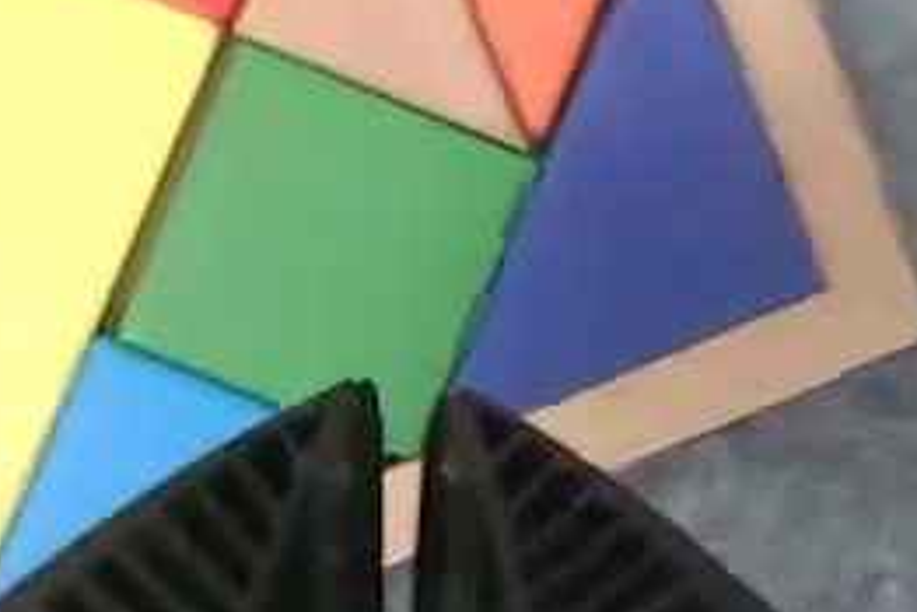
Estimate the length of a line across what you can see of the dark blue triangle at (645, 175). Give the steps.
True size ≈ 3.2 cm
Endpoints: (551, 136), (809, 244)
Size in pixels = √((809 - 551)² + (244 - 136)²) = 280 px
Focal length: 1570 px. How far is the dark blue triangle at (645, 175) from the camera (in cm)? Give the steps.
Distance from the camera = focal length · true size / size in pixels = 1570 · 3.2 / 280 = 17.9 cm
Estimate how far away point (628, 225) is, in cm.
17.8
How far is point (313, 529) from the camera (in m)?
0.114
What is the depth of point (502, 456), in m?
0.120
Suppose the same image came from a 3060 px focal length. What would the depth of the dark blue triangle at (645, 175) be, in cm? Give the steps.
Distance from the camera = focal length · true size / size in pixels = 3060 · 3.2 / 280 = 35.0 cm
